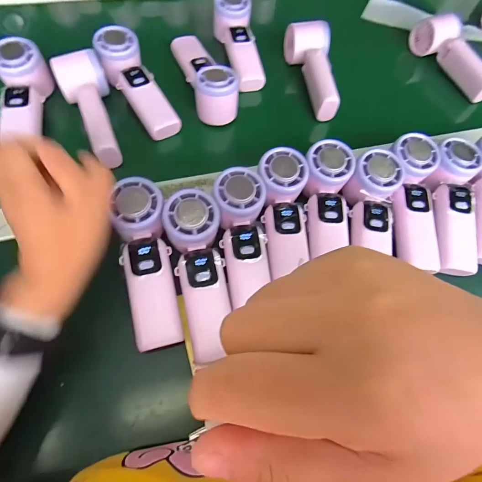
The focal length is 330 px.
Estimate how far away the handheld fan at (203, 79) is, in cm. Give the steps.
Opposite edges: (192, 35), (229, 123)
True size ~ 13.4 cm
Size in the image = sqrt((229 - 192)**2 + (123 - 35)**2) = 95 px
Depth = focal length * true size / size in the image = 330 * 13.4 / 95 = 46.5 cm
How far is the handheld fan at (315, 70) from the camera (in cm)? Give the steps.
Opposite edges: (306, 21), (320, 122)
True size ~ 14.9 cm
Size in the image = sqrt((320 - 306)**2 + (122 - 21)**2) = 102 px
Depth = focal length * true size / size in the image = 330 * 14.9 / 102 = 48.2 cm
